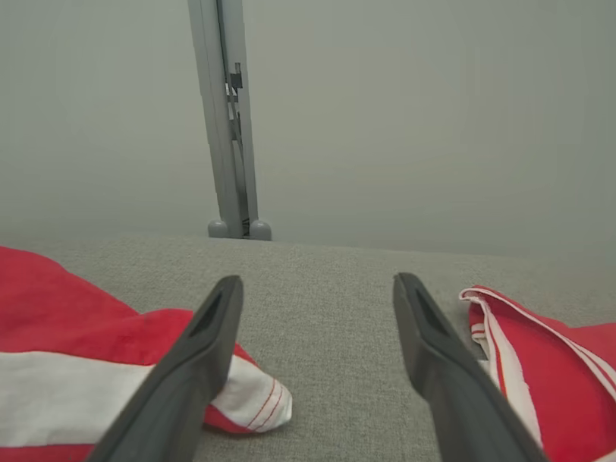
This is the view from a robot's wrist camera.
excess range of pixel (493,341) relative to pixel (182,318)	3.2 centimeters
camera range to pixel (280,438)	18.6 centimeters
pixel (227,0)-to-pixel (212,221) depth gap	16.7 centimeters
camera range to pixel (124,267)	33.4 centimeters
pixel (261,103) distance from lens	58.8 centimeters
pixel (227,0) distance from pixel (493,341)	53.7 centimeters
